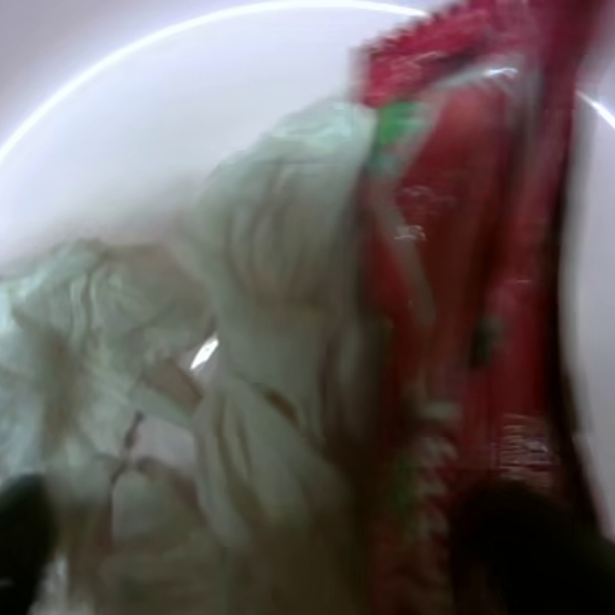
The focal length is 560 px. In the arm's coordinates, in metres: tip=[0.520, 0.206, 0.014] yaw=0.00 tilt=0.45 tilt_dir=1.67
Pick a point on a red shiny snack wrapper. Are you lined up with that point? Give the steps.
Red shiny snack wrapper: at (470, 76)
Spot straight below the gripper: (265, 508)
Offset right in the image ≈ 0.034 m
Offset up in the image ≈ 0.074 m
Image right, in the arm's axes = (cos(yaw), sin(yaw)) = (cos(0.00), sin(0.00)) = (1.000, 0.000)
Image up, in the arm's axes = (-sin(yaw), cos(yaw)) = (0.000, 1.000)
Move = offset right · image right + offset up · image up = 0.034 · (1.000, 0.000) + 0.074 · (0.000, 1.000) = (0.034, 0.074) m
Goal = tip + move = (0.520, 0.206) + (0.034, 0.074) = (0.554, 0.280) m
Length of the move = √(0.034² + 0.074²) = 0.081 m
Lined up (within 0.02 m)? 0.081 ≥ 0.02, so no
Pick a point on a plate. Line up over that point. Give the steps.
Plate: at (50, 117)
Spot straight below the gripper: (265, 508)
Offset right in the image ≈ -0.042 m
Offset up in the image ≈ 0.071 m
Image right, in the arm's axes = (cos(yaw), sin(yaw)) = (cos(0.00), sin(0.00)) = (1.000, 0.000)
Image up, in the arm's axes = (-sin(yaw), cos(yaw)) = (0.000, 1.000)
Move = offset right · image right + offset up · image up = -0.042 · (1.000, 0.000) + 0.071 · (0.000, 1.000) = (-0.042, 0.071) m
Goal = tip + move = (0.520, 0.206) + (-0.042, 0.071) = (0.478, 0.277) m
Length of the move = √((-0.042)² + 0.071²) = 0.082 m
Lined up before moving (within 0.02 m)? 0.082 ≥ 0.02, so no
